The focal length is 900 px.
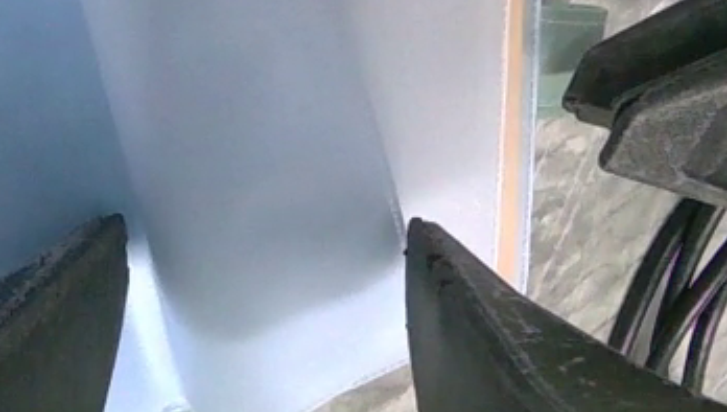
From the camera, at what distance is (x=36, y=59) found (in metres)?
0.131

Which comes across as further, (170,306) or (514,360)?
(170,306)

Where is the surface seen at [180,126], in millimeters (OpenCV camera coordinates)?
(-29, -13, 140)

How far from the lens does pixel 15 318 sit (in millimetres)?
97

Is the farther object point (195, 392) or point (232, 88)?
point (195, 392)

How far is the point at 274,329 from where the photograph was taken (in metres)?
0.169

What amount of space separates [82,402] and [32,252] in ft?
0.105

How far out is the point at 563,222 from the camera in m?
0.224

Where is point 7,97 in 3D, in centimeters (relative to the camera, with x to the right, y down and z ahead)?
(-5.4, -1.6, 13.1)

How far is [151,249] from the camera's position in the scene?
0.154 m

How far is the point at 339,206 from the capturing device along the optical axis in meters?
0.166

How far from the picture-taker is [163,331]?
0.167 m

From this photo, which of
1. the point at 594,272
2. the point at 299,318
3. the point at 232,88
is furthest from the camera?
the point at 594,272

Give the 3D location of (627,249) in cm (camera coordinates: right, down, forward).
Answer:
(6.9, 1.1, 24.5)

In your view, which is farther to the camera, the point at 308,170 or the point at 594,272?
the point at 594,272

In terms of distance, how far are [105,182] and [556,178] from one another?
0.110m

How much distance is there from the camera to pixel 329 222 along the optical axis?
166 mm

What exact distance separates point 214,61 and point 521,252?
0.103 meters

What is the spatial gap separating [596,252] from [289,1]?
12.7cm

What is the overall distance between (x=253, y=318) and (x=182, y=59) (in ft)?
0.173

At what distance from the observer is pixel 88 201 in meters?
0.146

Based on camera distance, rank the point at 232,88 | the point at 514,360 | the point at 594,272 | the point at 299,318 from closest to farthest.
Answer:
the point at 514,360, the point at 232,88, the point at 299,318, the point at 594,272
